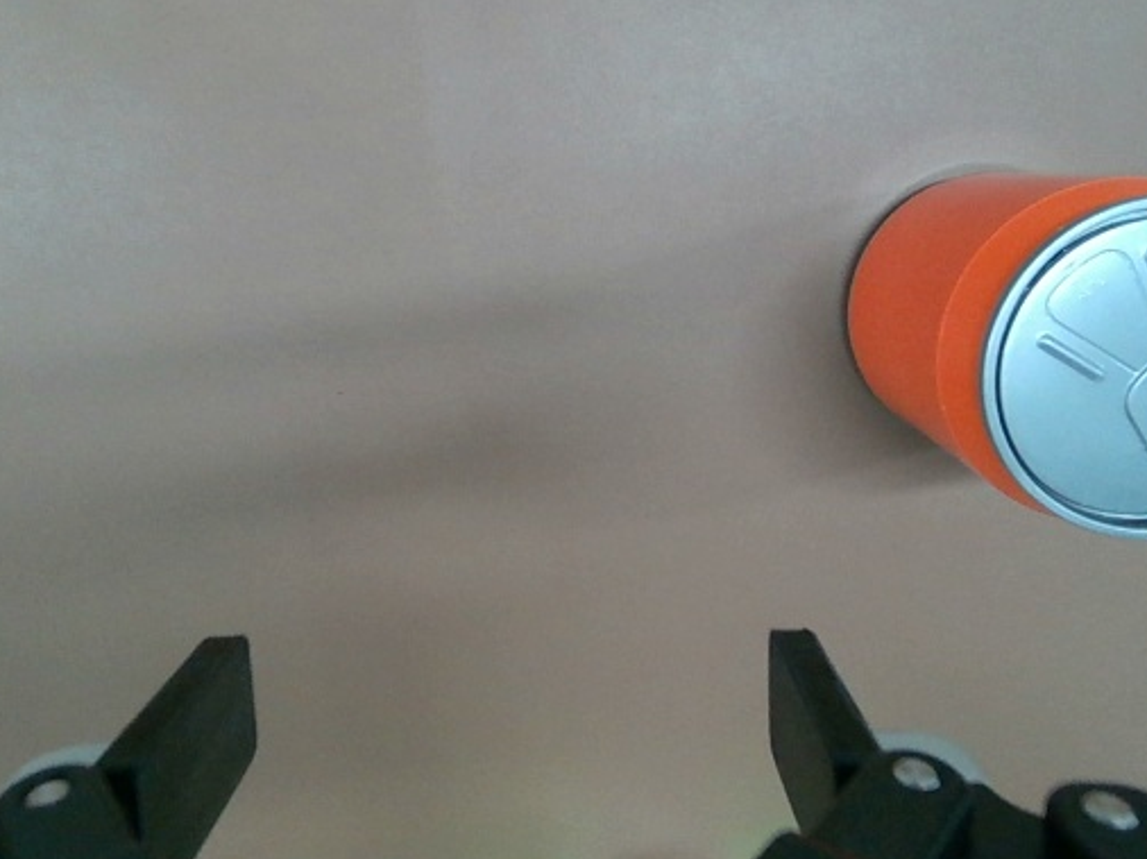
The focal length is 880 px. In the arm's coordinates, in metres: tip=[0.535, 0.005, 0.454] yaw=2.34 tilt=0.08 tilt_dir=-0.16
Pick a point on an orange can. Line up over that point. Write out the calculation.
Orange can: pixel (1080, 334)
Going straight down, the gripper lands at: (588, 304)
Error right in the image ≈ 0.235 m
Error up in the image ≈ 0.012 m (measured parallel to the ground, though from here the point appears below the landing spot)
Image right, in the arm's axes = (cos(yaw), sin(yaw)) = (cos(2.34), sin(2.34)) = (-0.696, 0.718)
Image up, in the arm's axes = (-sin(yaw), cos(yaw)) = (-0.718, -0.696)
Move = error right × image right + error up × image up = 0.235 × (-0.696, 0.718) + 0.012 × (-0.718, -0.696) = (-0.172, 0.160) m
Goal = tip + move = (0.535, 0.005) + (-0.172, 0.160) = (0.363, 0.165) m
Length of the move = √((-0.172)² + 0.160²) = 0.235 m
Lined up before the move (within 0.02 m)? 0.235 ≥ 0.02, so no
